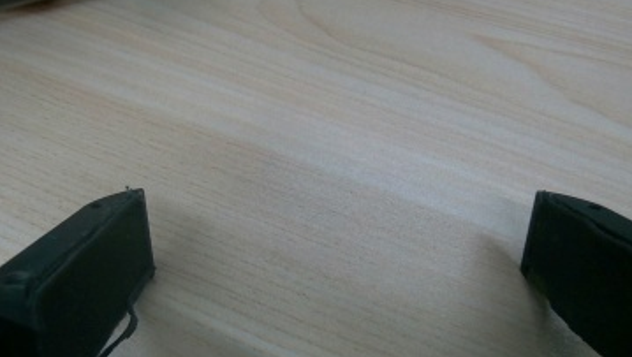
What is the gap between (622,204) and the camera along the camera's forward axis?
0.354ft

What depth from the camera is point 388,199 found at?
0.350ft

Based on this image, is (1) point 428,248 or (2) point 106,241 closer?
(2) point 106,241

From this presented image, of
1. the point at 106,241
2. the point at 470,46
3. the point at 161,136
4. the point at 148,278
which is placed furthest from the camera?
the point at 470,46

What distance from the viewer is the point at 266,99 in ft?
0.398

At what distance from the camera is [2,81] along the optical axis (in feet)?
0.400

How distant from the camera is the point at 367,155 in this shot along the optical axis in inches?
4.45

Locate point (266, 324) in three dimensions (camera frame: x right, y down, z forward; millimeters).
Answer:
(-12, 35, 91)

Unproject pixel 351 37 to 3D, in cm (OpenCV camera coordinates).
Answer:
(1.2, -4.9, 13.4)

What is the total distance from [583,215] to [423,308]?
0.132 feet

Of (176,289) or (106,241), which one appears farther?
(176,289)

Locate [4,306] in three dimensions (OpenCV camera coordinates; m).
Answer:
(-0.042, 0.017, 0.050)

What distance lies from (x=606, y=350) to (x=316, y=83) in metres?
0.097

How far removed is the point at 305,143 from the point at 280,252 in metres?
0.034

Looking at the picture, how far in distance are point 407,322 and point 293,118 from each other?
6.6cm

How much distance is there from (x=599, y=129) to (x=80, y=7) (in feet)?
0.597

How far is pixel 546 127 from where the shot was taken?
0.119 m

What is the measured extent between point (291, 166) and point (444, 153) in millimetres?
45

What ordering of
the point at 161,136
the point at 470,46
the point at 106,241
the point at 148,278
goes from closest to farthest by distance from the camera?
1. the point at 106,241
2. the point at 148,278
3. the point at 161,136
4. the point at 470,46

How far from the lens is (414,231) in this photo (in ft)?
0.337

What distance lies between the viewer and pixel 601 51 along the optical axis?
13.4 centimetres

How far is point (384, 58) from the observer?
13.0 centimetres

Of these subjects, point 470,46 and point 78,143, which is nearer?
point 78,143
